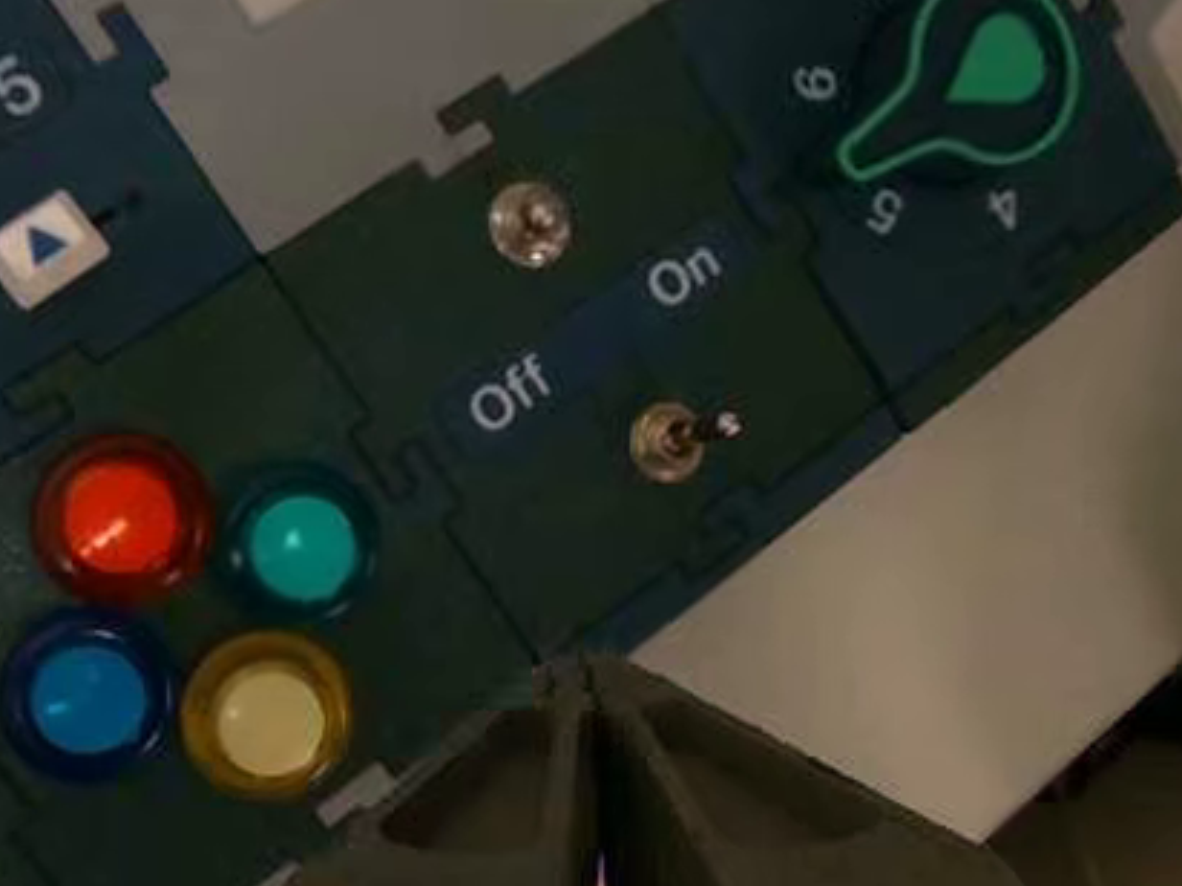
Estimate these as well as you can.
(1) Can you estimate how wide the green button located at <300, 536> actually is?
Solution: about 21 mm
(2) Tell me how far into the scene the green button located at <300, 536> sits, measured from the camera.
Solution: about 235 mm
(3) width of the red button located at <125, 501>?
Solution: about 31 mm
